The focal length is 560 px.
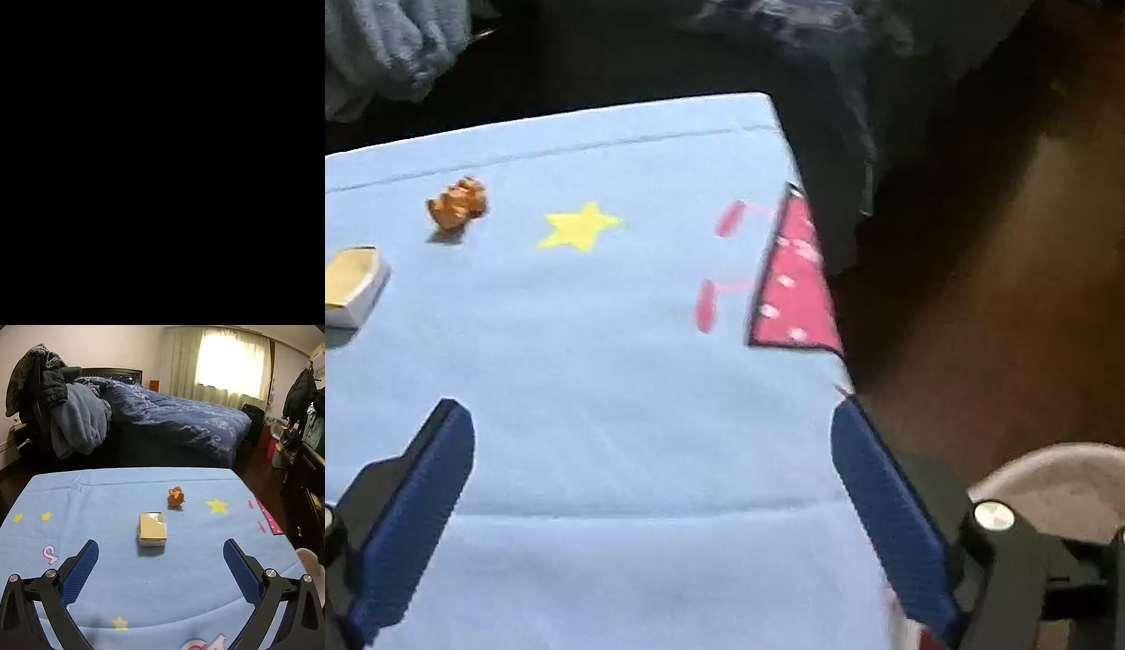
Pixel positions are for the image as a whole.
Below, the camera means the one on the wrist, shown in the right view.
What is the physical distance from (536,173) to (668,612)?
289 millimetres

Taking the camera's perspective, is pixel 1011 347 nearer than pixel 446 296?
No

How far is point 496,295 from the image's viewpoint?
0.278 m

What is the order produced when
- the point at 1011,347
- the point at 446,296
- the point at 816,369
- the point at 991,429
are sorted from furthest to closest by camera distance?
the point at 1011,347
the point at 991,429
the point at 446,296
the point at 816,369

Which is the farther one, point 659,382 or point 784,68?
point 784,68

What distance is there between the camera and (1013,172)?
3.708 ft

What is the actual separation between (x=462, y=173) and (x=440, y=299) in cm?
13.2

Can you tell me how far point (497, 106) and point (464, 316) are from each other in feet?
2.591

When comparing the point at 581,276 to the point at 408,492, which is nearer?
the point at 408,492

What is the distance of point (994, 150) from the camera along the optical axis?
3.902ft

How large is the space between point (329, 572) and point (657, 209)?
27.7cm

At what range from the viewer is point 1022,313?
88.2cm

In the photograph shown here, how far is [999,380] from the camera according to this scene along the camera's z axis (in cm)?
80.4

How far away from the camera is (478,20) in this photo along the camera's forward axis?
0.764 m

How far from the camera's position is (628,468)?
0.695 feet

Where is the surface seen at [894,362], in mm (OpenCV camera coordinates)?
(263, 63, 837)

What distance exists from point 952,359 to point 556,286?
71.8 centimetres

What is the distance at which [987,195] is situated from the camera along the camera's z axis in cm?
108.3

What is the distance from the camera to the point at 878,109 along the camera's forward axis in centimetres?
60.8

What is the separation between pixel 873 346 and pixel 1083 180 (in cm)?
76.8

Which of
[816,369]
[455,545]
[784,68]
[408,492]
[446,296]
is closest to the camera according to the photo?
[408,492]

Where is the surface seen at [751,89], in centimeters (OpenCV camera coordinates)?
(3.5, -26.6, 59.9)

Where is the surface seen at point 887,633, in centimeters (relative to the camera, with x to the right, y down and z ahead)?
(5.8, 10.6, 16.5)
